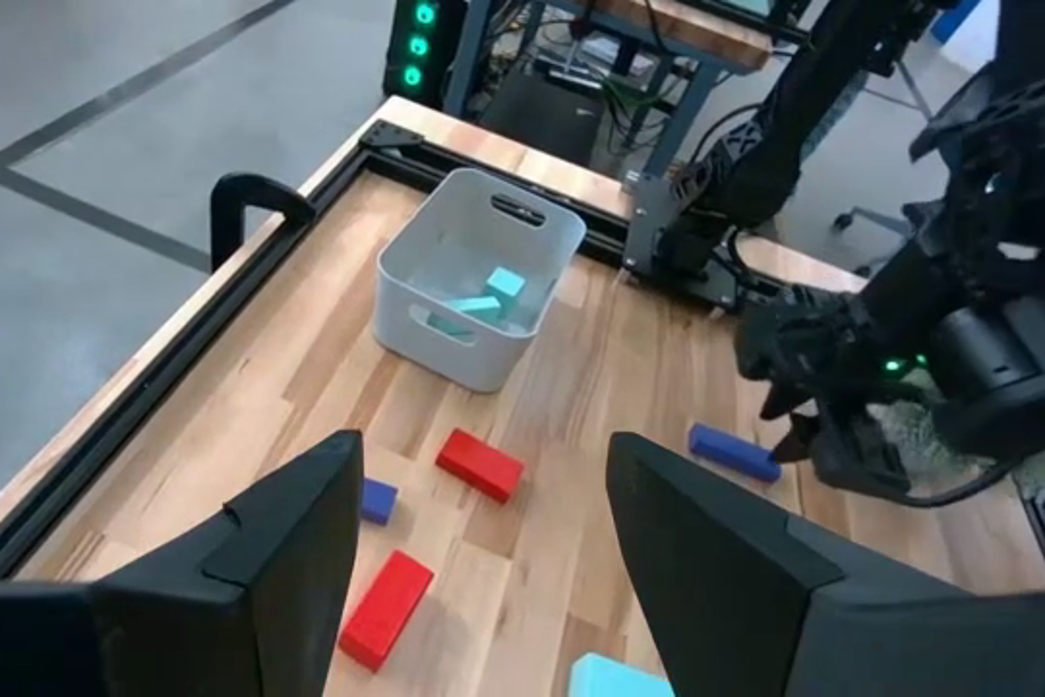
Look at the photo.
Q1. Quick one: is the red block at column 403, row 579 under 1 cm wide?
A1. nope

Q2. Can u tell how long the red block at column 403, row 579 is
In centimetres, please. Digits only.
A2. 6.6

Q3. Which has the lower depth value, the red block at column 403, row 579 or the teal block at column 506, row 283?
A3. red block

